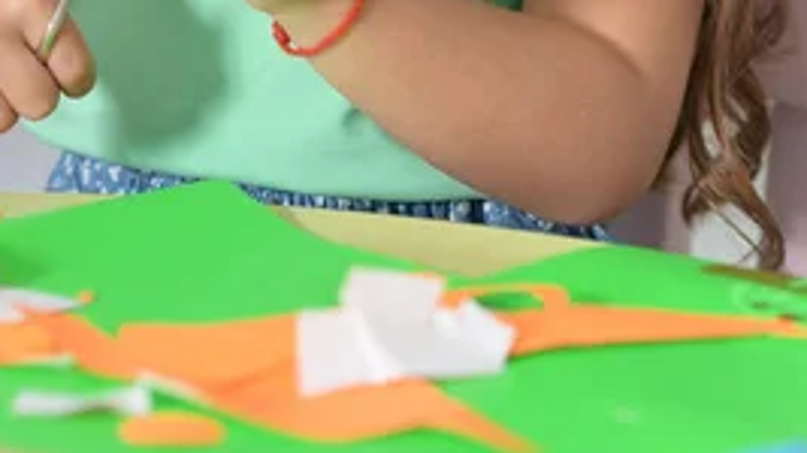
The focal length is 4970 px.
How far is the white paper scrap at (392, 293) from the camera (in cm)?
132.0
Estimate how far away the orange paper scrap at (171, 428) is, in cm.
123.5
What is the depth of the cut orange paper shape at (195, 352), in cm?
128.7
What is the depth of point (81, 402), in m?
1.25
